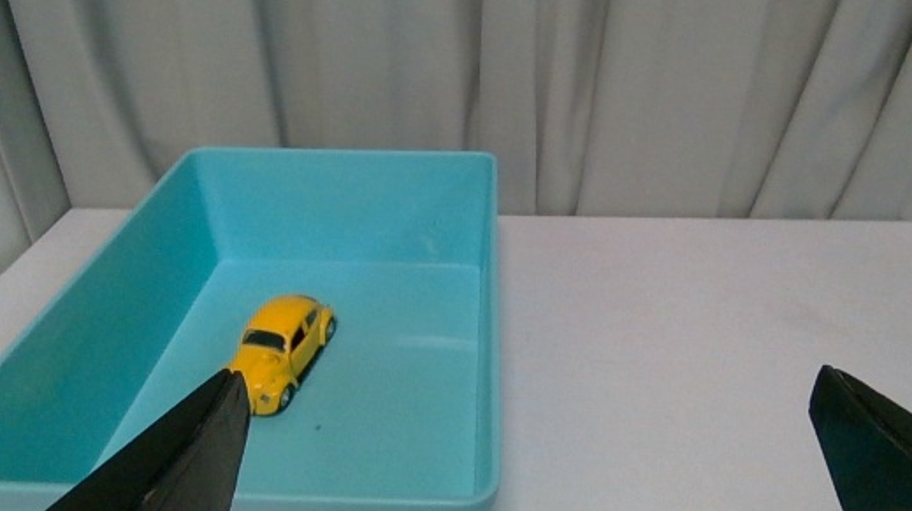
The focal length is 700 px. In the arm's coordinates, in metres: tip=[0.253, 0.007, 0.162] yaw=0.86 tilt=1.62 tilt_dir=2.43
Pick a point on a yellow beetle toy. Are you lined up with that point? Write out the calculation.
Yellow beetle toy: pixel (285, 348)
Spot straight below the gripper: below the image
Gap right in the image ≈ -0.109 m
Gap up in the image ≈ 0.268 m
Image right, in the arm's axes = (cos(yaw), sin(yaw)) = (cos(0.86), sin(0.86)) = (0.652, 0.758)
Image up, in the arm's axes = (-sin(yaw), cos(yaw)) = (-0.758, 0.652)
Move = gap right · image right + gap up · image up = -0.109 · (0.652, 0.758) + 0.268 · (-0.758, 0.652) = (-0.274, 0.092) m
Goal = tip + move = (0.253, 0.007) + (-0.274, 0.092) = (-0.021, 0.099) m
Distance to move = √((-0.274)² + 0.092²) = 0.289 m
Lined up (within 0.02 m)? 0.289 ≥ 0.02, so no
